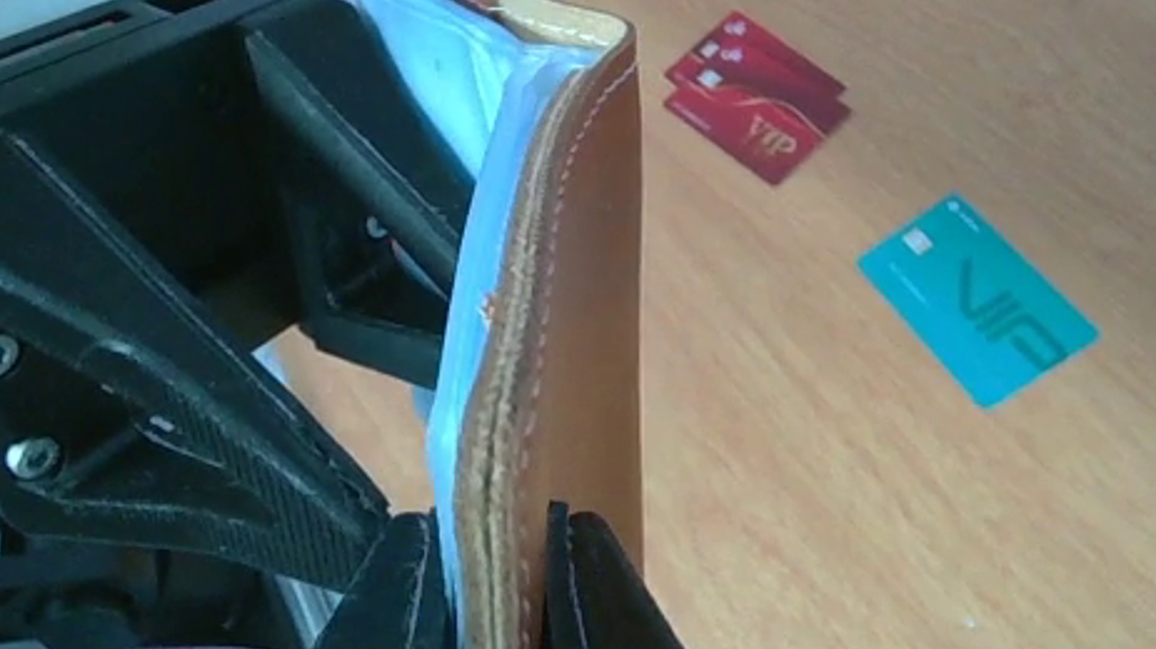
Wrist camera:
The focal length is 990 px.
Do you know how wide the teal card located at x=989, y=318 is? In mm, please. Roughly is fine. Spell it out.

fifty-three millimetres

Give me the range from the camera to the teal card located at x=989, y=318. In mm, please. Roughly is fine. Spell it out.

four hundred one millimetres

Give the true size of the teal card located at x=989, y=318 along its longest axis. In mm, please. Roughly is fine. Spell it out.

eighty-two millimetres

